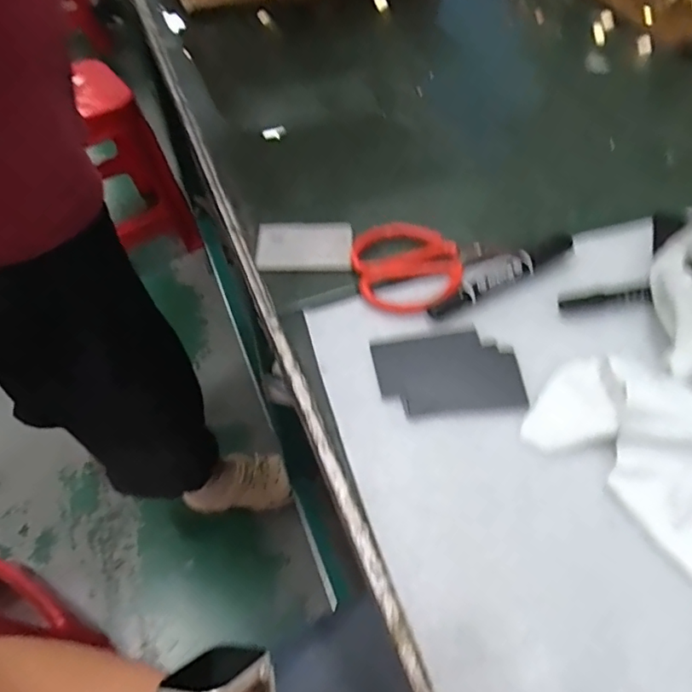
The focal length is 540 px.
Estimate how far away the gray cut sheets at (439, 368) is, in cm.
40.6
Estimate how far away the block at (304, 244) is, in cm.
48.8
